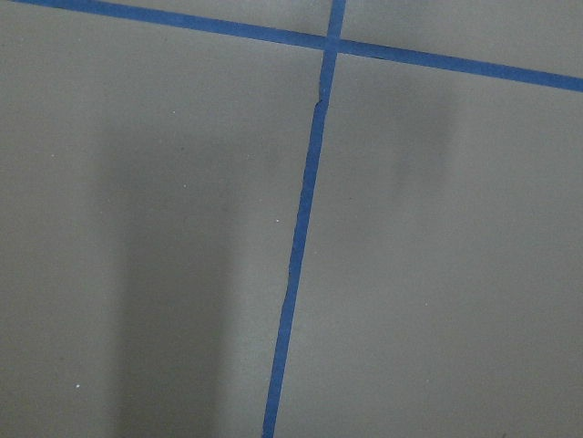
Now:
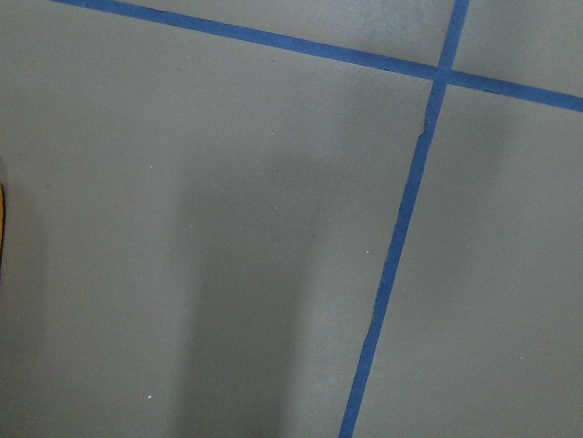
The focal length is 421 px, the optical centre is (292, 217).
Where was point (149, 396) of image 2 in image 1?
[78, 385]
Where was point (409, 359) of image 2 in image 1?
[326, 318]
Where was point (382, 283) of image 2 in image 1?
[294, 249]
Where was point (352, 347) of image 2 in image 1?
[272, 312]
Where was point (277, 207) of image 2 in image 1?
[186, 185]
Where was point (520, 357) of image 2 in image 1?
[425, 303]
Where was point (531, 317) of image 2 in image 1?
[432, 265]
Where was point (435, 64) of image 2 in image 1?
[325, 33]
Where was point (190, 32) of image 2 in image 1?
[79, 14]
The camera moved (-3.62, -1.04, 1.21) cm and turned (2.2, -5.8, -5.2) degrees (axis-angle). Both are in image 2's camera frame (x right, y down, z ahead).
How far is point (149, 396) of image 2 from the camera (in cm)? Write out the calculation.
Same point in image 1: (78, 385)
Lens distortion: small
Corrected for the turn = (78, 385) rotated by (-2.2, 5.8, 5.2) degrees = (112, 378)
Parallax in x = 112 − 149 = -37 px
Pixels from centre = 112 − 292 = -180 px
Depth = (focal length × move right − pixels from centre × move ahead) ÷ parallax = (421 × (-3.62) − (-180) × 1.21) ÷ (-37) = (-1524.02 − (-217.8)) ÷ (-37) = -1306.22 ÷ (-37) = 35.3 cm
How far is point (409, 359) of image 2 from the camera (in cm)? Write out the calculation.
Same point in image 1: (326, 318)
Lens distortion: small
Corrected for the turn = (326, 318) rotated by (-2.2, 5.8, 5.2) degrees = (360, 341)
Parallax in x = 360 − 409 = -49 px
Pixels from centre = 360 − 292 = 68 px
Depth = (focal length × move right − pixels from centre × move ahead) ÷ parallax = (421 × (-3.62) − 68 × 1.21) ÷ (-49) = (-1524.02 − 82.28) ÷ (-49) = -1606.3 ÷ (-49) = 32.8 cm
